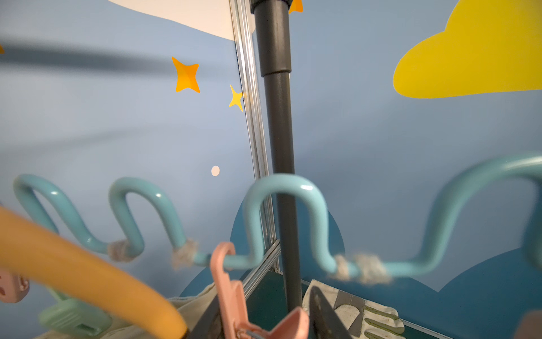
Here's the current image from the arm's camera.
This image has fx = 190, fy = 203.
Tell me whether the pink peg at (232, 295) sits left of the fingers. Return a boolean.
True
